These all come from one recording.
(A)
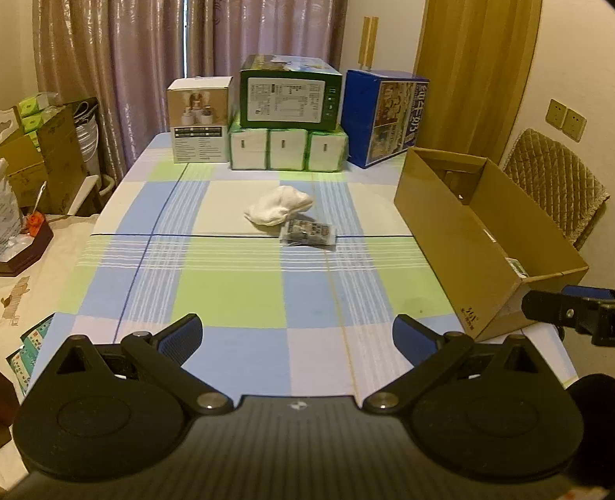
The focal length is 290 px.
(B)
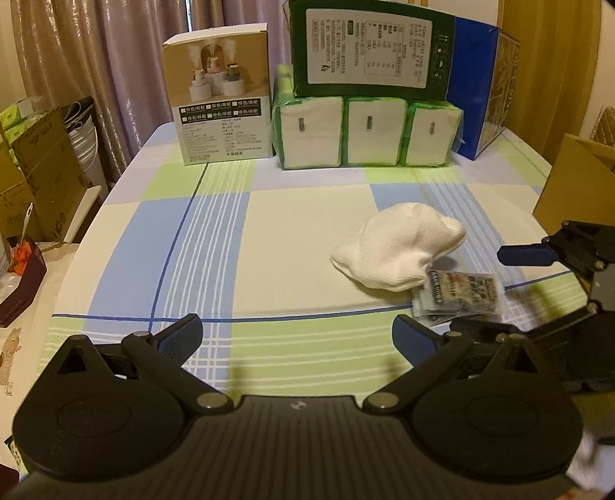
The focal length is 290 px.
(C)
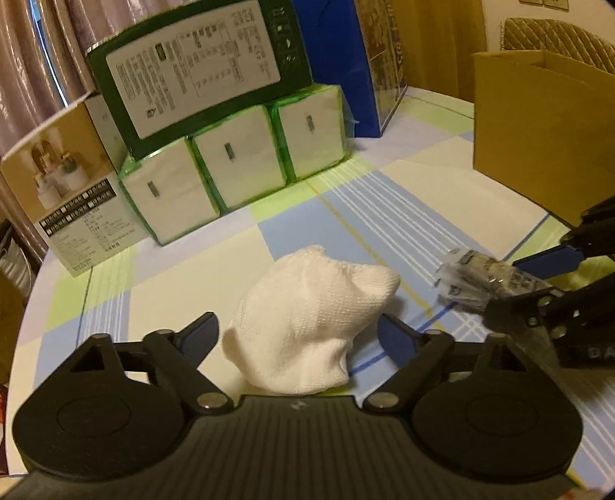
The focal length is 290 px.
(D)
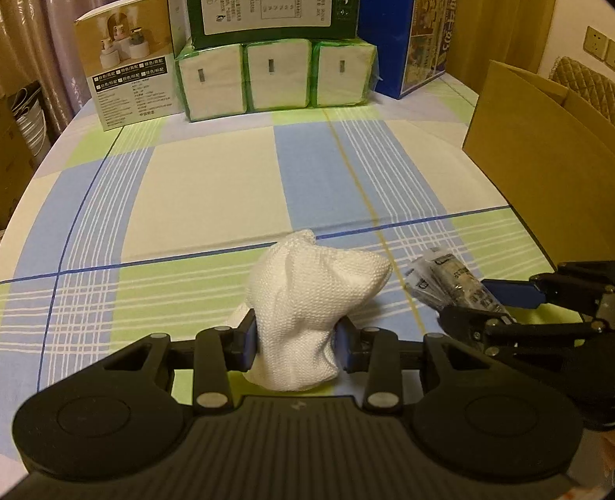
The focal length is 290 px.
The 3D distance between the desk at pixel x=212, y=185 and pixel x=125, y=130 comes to 20.6 cm.
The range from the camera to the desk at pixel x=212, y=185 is 25.9 cm.
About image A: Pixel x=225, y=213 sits 49.9 cm from the camera.
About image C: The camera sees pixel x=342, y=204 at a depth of 27.5 cm.
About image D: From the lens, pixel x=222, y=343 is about 10.0 cm away.
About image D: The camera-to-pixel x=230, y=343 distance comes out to 10.3 cm.
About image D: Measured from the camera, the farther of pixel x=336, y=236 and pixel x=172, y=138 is pixel x=172, y=138.
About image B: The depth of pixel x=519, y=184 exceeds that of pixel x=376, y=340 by 15.6 cm.
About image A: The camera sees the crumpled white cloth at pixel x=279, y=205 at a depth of 46.1 cm.
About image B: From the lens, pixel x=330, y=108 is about 31.4 cm away.
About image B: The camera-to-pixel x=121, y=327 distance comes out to 20.9 cm.
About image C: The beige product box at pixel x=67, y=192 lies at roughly 23.2 cm from the camera.
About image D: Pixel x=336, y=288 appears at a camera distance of 12.3 cm.
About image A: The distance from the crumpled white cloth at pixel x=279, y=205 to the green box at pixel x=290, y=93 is 23.9 cm.
